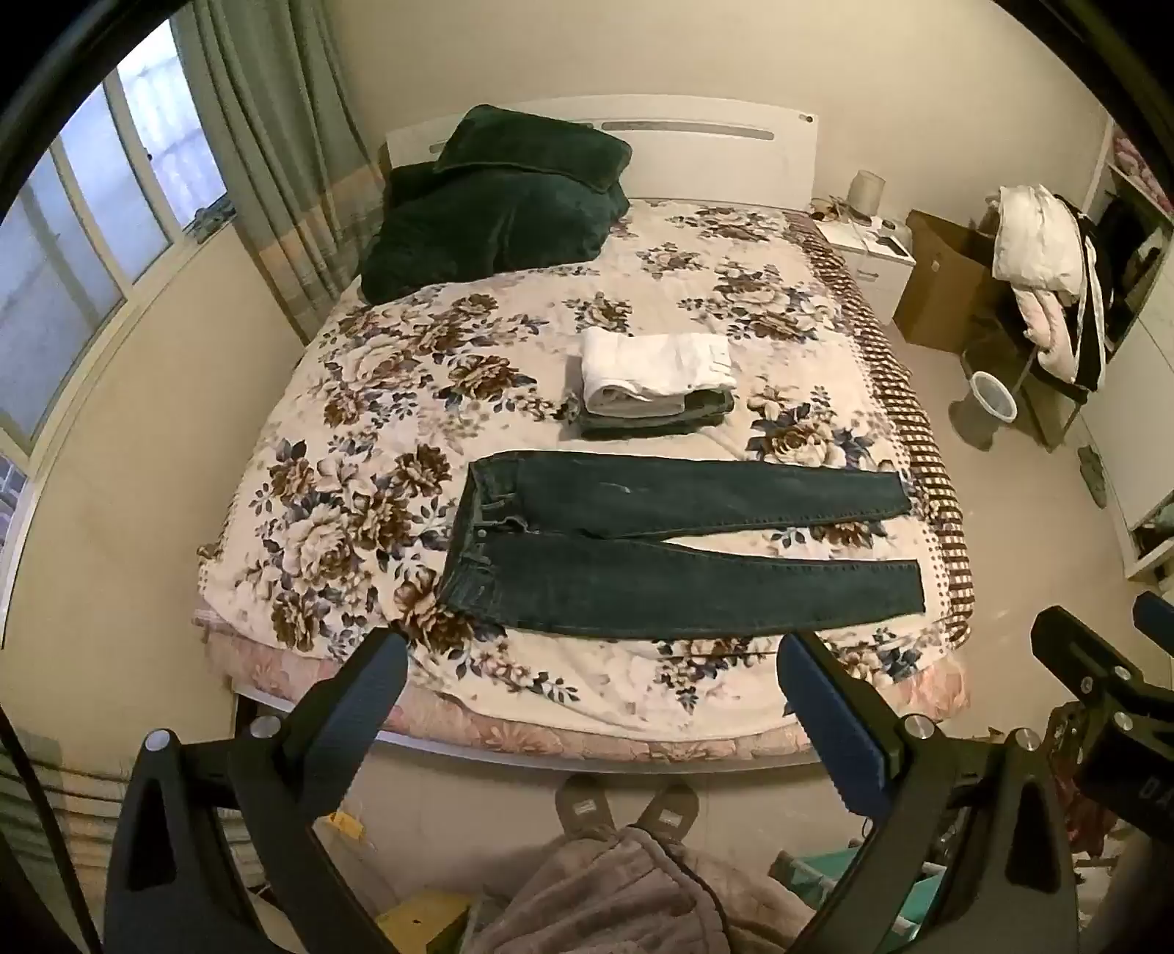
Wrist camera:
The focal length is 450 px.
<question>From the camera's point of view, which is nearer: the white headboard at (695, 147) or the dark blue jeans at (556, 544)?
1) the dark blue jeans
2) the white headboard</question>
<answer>1</answer>
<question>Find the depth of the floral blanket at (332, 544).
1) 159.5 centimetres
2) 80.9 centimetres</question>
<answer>2</answer>
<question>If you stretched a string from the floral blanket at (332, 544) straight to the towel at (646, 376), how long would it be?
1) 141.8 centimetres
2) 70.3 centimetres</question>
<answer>2</answer>
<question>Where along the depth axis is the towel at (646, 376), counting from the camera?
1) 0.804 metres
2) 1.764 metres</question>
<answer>1</answer>
